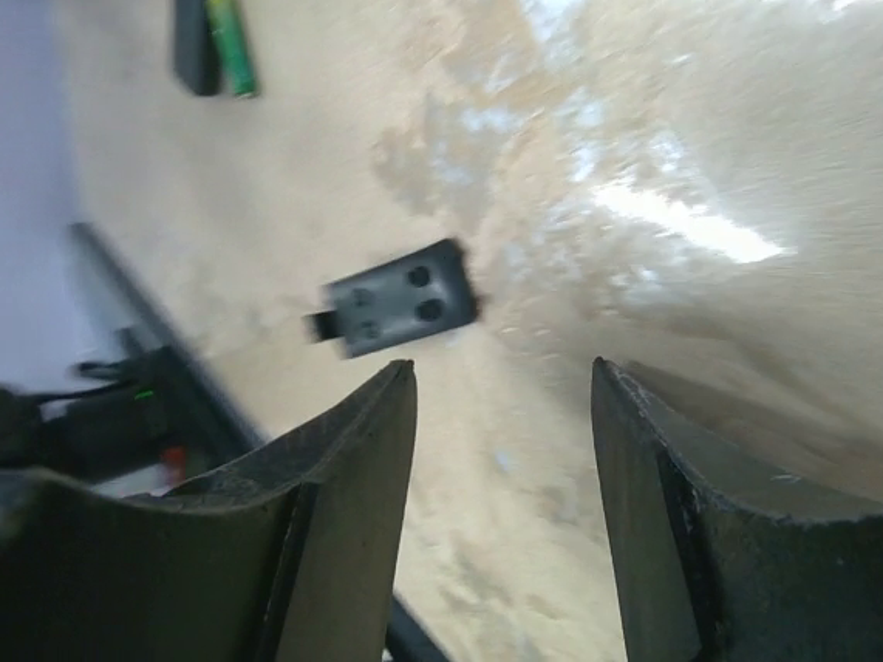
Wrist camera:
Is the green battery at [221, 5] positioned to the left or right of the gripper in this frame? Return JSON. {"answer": "left"}
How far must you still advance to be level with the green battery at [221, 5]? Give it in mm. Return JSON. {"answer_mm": 177}
